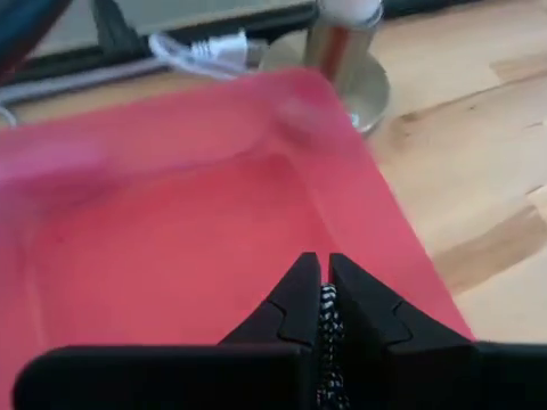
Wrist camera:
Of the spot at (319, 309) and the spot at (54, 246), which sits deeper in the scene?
The spot at (54, 246).
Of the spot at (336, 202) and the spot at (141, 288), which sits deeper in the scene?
The spot at (336, 202).
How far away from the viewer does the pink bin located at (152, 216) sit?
Approx. 23 cm.
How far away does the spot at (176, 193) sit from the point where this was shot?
Approx. 24 cm.
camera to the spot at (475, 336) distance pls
Approx. 22 cm.
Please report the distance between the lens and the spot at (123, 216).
Approx. 22 cm.
